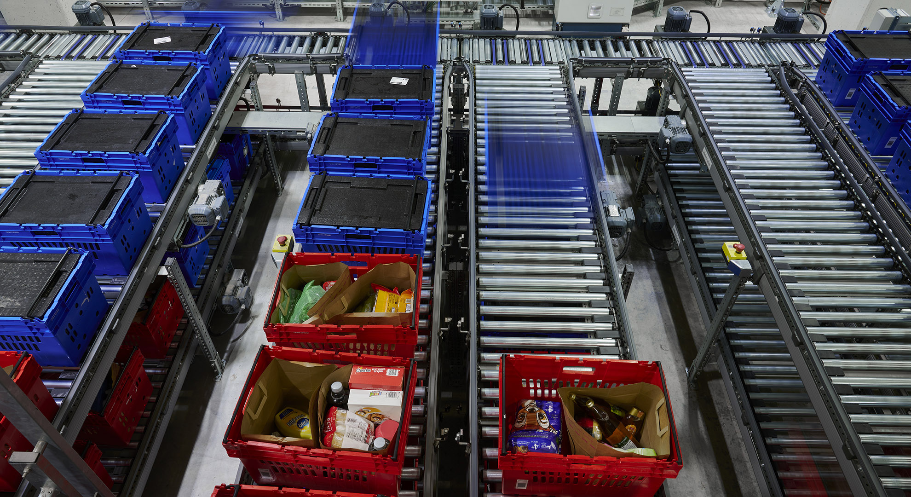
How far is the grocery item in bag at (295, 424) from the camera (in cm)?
329.9
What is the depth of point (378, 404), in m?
3.10
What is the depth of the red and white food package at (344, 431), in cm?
302.7
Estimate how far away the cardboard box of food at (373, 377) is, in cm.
320.1
